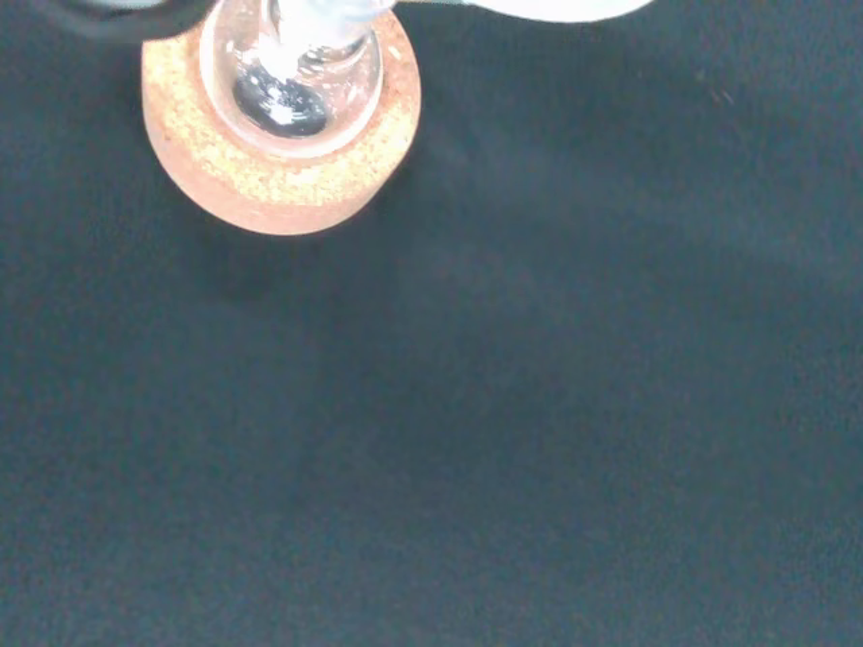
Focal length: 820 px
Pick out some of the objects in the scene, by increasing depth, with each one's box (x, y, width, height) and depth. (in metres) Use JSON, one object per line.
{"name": "clear glass flask", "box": [200, 0, 196, 159], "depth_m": 0.221}
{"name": "round cork stand", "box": [142, 12, 279, 223], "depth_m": 0.227}

